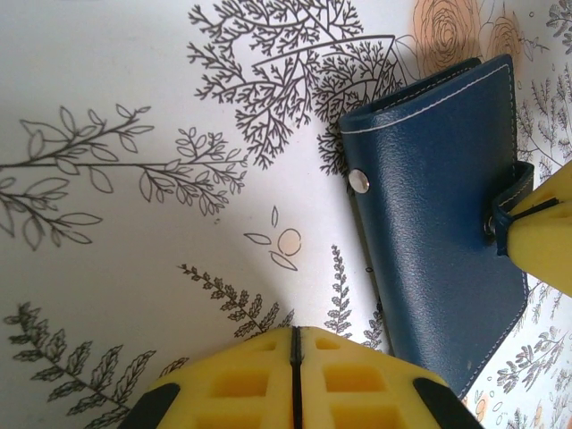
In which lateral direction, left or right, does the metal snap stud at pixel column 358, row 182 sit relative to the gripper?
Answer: right
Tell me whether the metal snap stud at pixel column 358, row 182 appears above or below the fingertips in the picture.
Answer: above
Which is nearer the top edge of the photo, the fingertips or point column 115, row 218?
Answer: point column 115, row 218
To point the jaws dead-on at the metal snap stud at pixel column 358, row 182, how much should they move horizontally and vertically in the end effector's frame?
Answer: 1.6 cm right / 4.0 cm up
